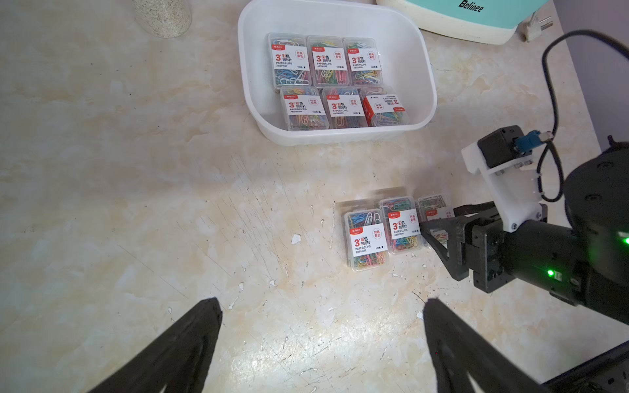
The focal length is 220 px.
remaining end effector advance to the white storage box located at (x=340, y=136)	0.20 m.
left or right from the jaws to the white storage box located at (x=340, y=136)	Right.
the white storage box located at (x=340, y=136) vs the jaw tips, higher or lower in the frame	Higher.
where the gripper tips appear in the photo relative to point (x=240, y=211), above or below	Below.
